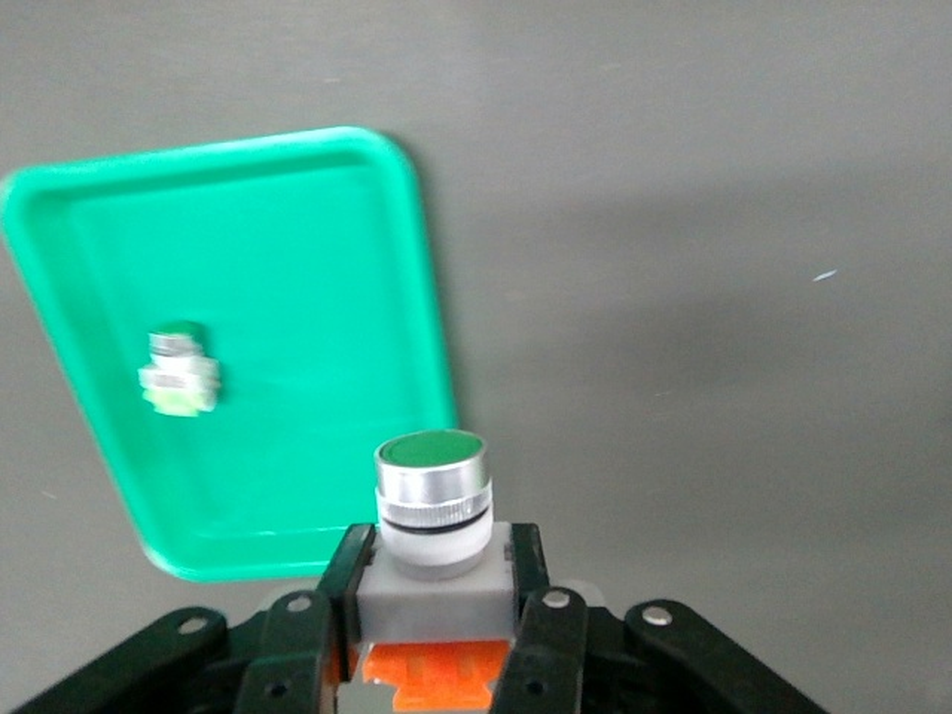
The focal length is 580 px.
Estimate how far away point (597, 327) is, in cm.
40.7
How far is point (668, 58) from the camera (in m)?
0.337
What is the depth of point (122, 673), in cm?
9.5
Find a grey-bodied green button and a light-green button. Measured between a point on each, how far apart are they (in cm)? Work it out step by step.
Grey-bodied green button: pixel (433, 507), depth ≈ 12.9 cm
Light-green button: pixel (180, 380), depth ≈ 40.2 cm
Offset in the image plane ≈ 20.1 cm
Depth offset = 40.2 - 12.9 = 27.3 cm
Straight-line distance = √(offset in the image plane² + depth offset²) = √(20.1² + 27.3²) = 33.9 cm
